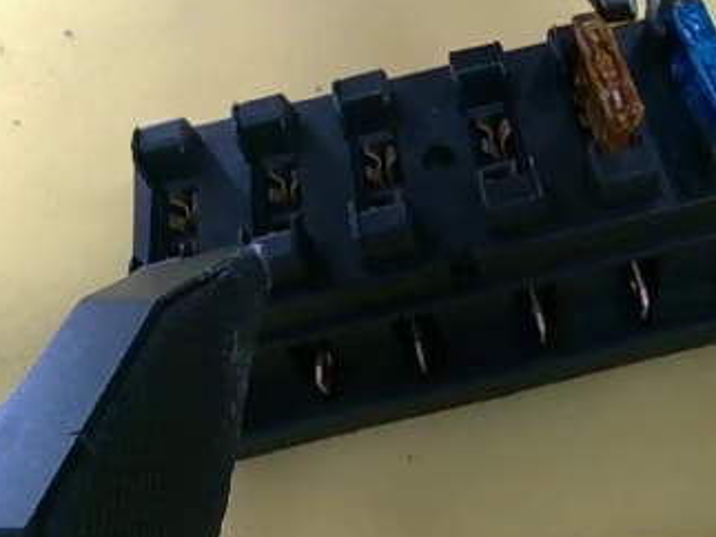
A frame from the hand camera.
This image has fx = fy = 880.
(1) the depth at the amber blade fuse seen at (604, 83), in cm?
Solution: 11.3 cm or so.
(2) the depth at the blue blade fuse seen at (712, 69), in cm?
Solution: 11.1 cm or so.
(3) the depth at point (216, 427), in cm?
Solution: 8.8 cm or so.
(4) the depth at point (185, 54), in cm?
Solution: 18.4 cm or so.
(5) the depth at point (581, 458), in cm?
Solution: 12.5 cm or so.
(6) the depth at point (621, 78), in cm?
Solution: 11.2 cm or so.
